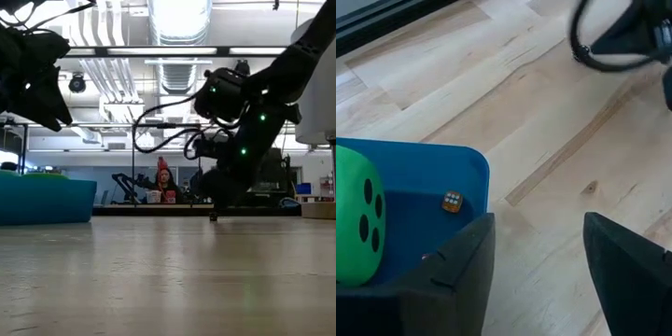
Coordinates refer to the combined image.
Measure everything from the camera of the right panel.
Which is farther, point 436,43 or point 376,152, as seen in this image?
point 436,43

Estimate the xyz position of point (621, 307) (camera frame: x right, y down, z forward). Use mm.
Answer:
(31, 37, 77)

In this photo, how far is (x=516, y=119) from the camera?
0.31 meters

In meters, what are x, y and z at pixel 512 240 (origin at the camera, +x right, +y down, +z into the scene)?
(0.007, 0.060, 0.252)

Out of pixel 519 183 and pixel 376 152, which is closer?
pixel 376 152

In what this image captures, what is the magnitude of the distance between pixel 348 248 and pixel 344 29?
0.26 meters

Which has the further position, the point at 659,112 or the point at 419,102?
the point at 659,112

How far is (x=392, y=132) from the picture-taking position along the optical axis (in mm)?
287

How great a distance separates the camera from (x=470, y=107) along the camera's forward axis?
0.31 m

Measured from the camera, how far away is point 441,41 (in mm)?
345

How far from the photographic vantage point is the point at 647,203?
0.28 metres

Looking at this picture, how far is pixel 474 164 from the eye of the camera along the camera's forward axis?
0.22 meters

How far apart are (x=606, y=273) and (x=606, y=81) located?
0.993 feet

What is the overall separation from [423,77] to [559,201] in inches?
7.46

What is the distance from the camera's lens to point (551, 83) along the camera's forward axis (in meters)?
0.33

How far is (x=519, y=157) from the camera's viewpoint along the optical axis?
28.8cm

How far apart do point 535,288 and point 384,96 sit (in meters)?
0.23

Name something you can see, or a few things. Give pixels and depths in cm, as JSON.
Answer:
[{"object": "tiny orange die", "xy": [453, 201], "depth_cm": 24.8}]
